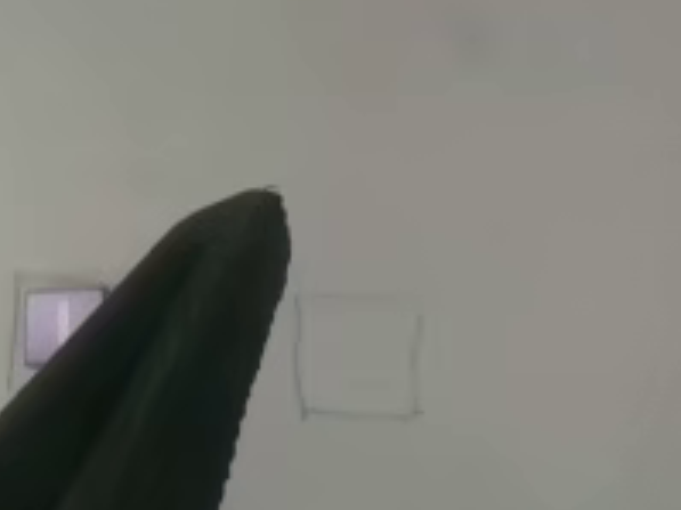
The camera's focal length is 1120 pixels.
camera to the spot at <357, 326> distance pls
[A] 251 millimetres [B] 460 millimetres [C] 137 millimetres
B

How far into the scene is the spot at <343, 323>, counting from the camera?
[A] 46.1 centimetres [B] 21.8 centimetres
A

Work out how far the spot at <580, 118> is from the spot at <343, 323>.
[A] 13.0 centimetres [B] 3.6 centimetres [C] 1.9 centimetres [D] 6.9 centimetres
A

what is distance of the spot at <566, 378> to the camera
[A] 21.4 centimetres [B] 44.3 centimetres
B

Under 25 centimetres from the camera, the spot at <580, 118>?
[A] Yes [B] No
B

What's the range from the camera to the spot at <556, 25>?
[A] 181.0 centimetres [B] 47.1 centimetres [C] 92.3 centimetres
B

